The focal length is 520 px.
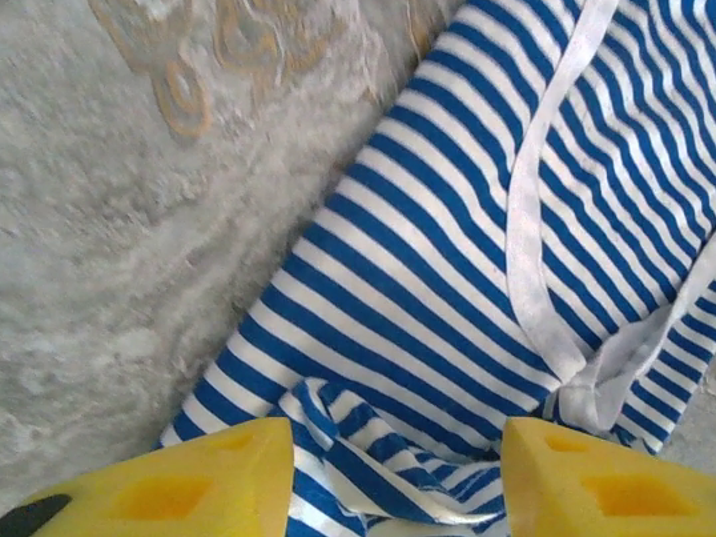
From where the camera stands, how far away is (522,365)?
17.9 centimetres

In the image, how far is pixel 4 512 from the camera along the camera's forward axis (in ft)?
0.418

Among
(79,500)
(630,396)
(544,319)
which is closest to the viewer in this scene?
(79,500)

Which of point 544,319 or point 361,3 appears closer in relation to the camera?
point 361,3

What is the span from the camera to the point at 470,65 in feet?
0.440

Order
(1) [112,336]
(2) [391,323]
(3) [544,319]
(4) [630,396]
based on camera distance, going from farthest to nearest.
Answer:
(4) [630,396], (3) [544,319], (2) [391,323], (1) [112,336]

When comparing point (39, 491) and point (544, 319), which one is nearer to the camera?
point (39, 491)

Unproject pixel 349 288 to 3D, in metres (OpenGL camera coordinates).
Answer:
(-0.002, -0.005, -0.138)

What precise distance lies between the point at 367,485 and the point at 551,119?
116 mm

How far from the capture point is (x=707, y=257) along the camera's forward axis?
0.213m

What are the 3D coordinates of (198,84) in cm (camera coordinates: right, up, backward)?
(-3.6, 4.2, -11.9)

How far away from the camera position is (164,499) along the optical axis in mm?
75

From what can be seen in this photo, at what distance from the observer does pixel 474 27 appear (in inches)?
5.28

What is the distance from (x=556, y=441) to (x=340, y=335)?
72 mm

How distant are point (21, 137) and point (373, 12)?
85 mm

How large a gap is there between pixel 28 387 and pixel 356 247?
0.267 ft

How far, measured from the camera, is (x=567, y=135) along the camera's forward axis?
0.167m

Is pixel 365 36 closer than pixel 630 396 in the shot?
Yes

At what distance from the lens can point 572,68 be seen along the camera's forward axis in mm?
148

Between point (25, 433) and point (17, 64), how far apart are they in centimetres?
8.1

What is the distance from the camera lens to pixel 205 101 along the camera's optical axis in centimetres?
12.1

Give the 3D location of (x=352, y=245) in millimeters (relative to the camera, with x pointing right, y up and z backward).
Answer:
(-1, 6, -135)

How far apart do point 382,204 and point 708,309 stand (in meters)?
0.166
